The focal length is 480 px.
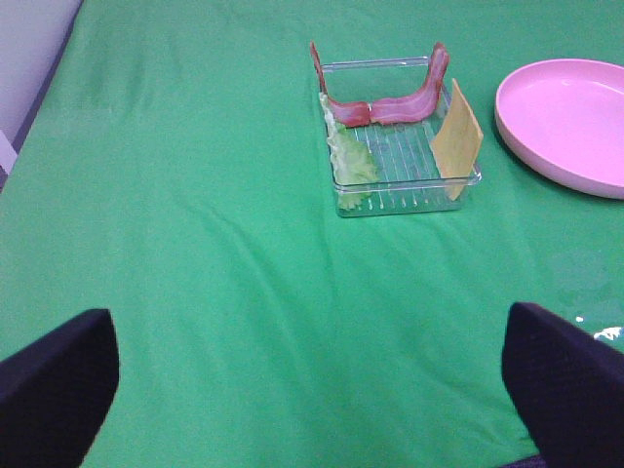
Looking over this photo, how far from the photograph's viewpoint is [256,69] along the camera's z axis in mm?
623

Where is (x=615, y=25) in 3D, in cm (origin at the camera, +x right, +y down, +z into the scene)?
(42.8, -26.1, 67.9)

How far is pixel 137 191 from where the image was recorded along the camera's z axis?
1.601 ft

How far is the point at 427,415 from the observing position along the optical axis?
1.131 ft

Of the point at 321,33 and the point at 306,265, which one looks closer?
the point at 306,265

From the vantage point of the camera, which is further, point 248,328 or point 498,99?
point 498,99

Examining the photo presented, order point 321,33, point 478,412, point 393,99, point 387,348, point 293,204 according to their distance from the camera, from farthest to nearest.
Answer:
point 321,33, point 393,99, point 293,204, point 387,348, point 478,412

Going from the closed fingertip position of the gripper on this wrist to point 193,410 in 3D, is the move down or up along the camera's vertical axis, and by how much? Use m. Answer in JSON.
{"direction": "down", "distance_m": 0.111}

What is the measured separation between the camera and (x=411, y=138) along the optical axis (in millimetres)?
533

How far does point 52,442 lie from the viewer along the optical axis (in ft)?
0.303

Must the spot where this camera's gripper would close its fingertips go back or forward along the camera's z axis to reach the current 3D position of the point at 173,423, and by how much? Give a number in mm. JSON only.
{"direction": "forward", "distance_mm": 222}

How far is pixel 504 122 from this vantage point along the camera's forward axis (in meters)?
0.500

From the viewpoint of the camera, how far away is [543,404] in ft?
0.343

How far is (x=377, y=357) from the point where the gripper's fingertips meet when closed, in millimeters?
269

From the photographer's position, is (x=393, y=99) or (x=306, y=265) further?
(x=393, y=99)

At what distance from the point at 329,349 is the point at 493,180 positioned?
0.249 metres

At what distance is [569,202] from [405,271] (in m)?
0.187

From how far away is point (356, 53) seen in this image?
0.645 meters

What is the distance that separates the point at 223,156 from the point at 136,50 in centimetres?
25.2

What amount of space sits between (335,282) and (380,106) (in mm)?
239

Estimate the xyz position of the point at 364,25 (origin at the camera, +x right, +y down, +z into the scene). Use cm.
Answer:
(7.7, -26.6, 68.9)

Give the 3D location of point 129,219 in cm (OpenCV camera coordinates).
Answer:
(-17.4, 0.7, 46.5)

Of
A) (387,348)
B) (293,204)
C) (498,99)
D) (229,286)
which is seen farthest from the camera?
(498,99)

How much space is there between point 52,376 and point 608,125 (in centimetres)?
59.6

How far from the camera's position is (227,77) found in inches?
24.15

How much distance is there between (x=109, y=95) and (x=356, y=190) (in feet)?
1.142

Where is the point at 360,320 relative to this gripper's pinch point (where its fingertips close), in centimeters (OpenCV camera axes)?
(4.1, 5.6, 27.2)
